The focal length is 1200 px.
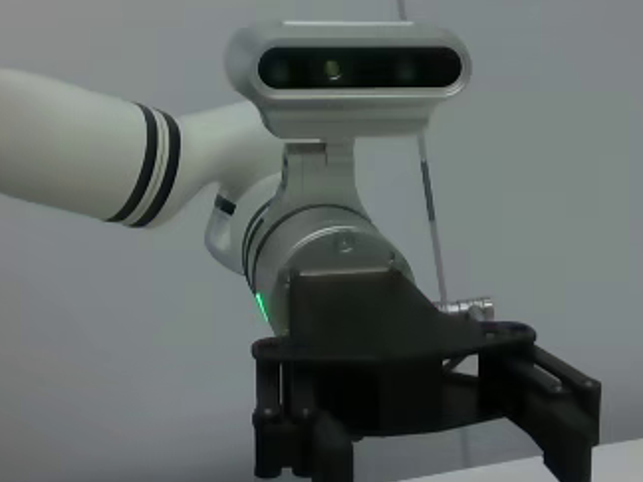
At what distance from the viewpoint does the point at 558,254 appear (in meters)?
0.880

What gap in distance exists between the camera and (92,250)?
2.822ft

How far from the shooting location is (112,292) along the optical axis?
0.866 meters

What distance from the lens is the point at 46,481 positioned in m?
0.893

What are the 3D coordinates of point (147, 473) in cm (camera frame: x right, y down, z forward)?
(-12.5, 16.8, 89.1)

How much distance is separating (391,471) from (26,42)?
41.0 centimetres

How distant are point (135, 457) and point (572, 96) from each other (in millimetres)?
410

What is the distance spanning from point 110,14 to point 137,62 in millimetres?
38

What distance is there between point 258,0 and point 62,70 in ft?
0.478

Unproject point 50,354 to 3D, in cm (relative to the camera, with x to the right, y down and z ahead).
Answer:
(-19.2, 8.0, 87.4)

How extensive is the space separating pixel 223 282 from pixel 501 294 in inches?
8.06

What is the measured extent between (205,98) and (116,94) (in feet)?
0.205

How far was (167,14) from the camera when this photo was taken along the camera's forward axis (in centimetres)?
84.7

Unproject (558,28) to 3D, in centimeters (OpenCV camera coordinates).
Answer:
(17.0, -15.2, 84.8)

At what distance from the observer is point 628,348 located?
0.889m

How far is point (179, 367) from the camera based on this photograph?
877 millimetres

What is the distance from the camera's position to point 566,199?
87.2 centimetres

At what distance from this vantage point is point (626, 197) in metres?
0.869
